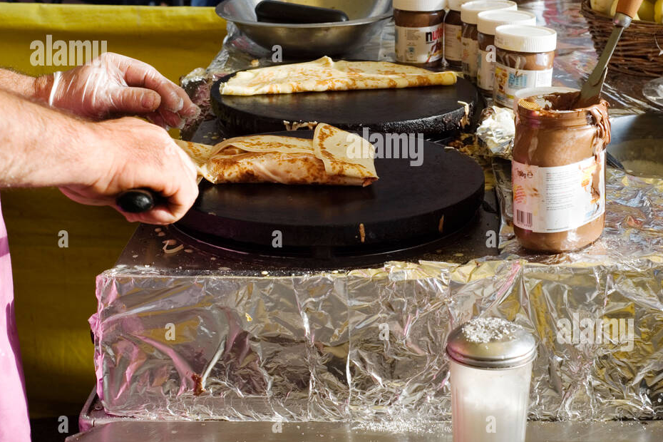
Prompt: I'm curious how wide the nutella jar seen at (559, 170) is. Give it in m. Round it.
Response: 0.1

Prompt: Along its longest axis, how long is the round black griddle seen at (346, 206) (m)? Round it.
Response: 0.4

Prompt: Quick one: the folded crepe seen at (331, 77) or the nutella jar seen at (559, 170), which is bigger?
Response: folded crepe

